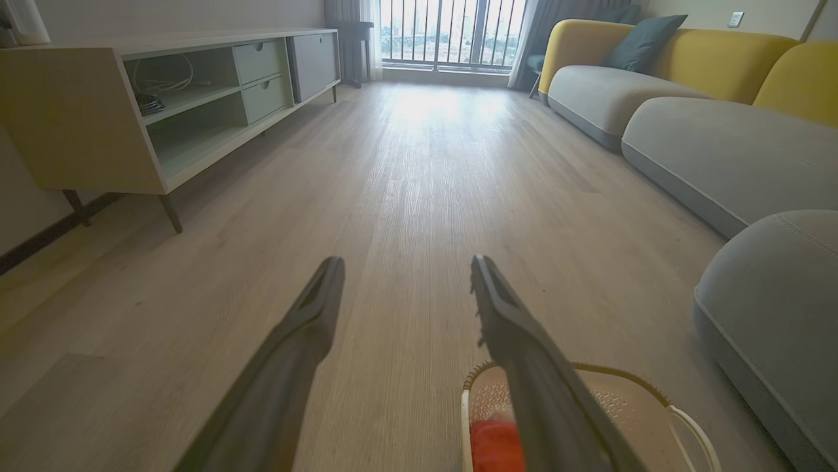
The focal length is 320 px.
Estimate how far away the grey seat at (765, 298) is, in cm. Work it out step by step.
Real size ≈ 36.7 cm
Edge pixels: (765, 217), (765, 428)
Size in pixels = 428 - 217 = 211 px
Depth = focal length * real size / size in pixels = 320 * 36.7 / 211 = 55.7 cm
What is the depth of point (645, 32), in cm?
223.0
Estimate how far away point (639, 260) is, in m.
0.975
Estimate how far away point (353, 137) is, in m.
1.886
